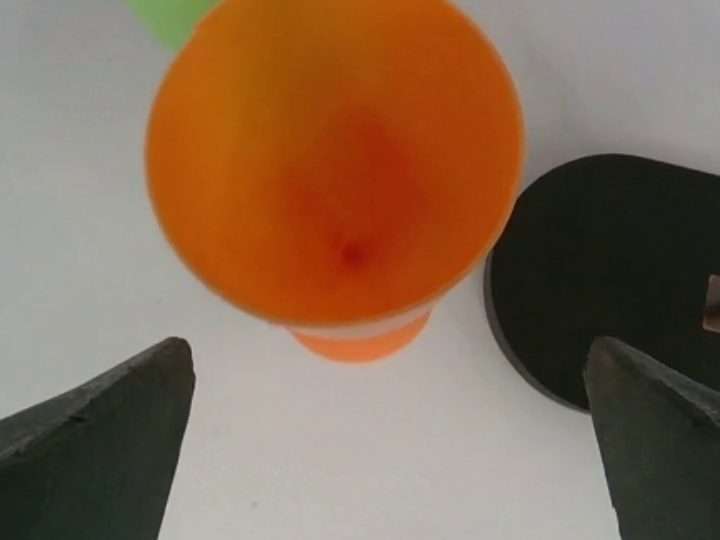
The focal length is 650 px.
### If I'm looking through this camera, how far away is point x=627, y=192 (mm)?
291

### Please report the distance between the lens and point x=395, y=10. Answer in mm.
155

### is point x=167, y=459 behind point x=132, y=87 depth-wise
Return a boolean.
False

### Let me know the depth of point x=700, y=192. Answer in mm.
290

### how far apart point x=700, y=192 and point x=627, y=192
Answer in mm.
35

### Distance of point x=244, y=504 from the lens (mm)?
283

